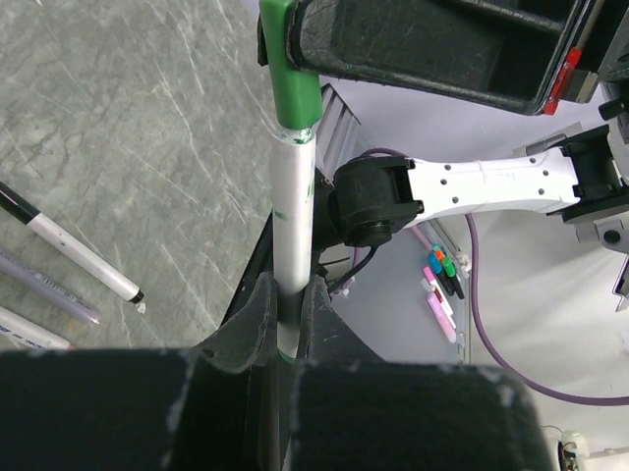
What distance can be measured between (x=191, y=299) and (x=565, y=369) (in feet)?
4.543

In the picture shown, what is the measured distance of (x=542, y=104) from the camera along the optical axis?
0.115 metres

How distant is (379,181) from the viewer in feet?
1.244

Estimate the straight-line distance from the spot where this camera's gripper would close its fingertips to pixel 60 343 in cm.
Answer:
19.5

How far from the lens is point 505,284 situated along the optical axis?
1042mm

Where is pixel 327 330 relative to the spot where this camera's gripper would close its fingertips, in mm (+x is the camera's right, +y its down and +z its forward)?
(9, 4, -59)

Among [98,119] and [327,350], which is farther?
[98,119]

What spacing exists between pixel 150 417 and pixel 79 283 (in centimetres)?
29.2

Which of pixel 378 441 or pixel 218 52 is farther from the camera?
pixel 218 52

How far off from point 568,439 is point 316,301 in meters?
0.943

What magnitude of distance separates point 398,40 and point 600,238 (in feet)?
2.428

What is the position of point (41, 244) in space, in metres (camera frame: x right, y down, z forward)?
(-0.189, 0.005, 0.265)

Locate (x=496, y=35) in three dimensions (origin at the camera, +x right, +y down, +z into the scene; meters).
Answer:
(0.052, -0.057, 0.108)

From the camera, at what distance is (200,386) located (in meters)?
0.039

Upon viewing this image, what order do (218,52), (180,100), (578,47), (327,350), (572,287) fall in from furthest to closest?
(572,287)
(218,52)
(180,100)
(578,47)
(327,350)

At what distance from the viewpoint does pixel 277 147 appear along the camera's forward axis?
0.338 feet

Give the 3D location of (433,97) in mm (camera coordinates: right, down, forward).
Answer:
(198, -230, 628)

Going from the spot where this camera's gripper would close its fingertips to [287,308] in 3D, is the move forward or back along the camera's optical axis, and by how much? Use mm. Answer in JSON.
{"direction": "back", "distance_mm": 43}

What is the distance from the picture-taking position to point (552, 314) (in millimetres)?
1089

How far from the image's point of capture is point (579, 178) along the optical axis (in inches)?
15.85

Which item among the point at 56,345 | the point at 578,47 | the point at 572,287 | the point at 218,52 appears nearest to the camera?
the point at 578,47

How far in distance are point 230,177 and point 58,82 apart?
0.563ft

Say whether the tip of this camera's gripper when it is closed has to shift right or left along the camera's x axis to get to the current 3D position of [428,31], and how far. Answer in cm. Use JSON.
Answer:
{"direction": "right", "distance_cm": 3.6}

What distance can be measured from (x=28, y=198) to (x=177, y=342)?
154 mm

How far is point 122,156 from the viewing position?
0.329 meters

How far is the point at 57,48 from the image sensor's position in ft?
1.020

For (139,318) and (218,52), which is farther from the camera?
(218,52)
